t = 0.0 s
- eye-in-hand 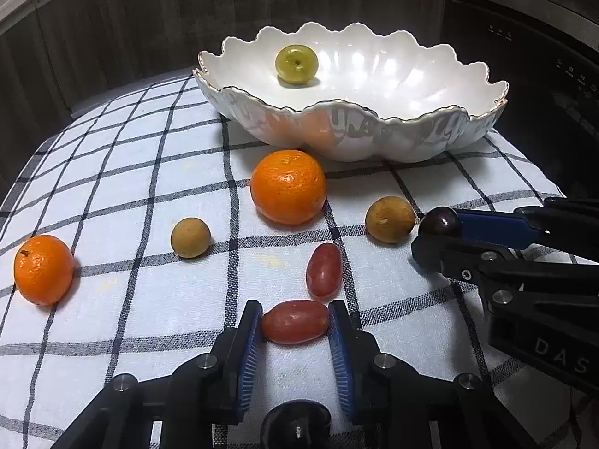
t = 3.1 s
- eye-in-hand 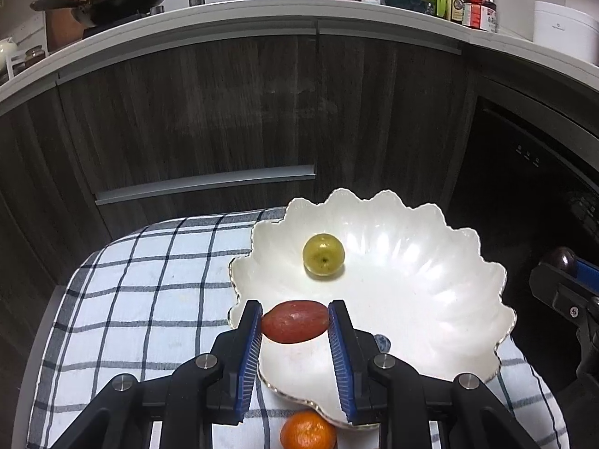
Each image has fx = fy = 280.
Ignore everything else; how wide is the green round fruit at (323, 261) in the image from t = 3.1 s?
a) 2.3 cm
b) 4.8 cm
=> b) 4.8 cm
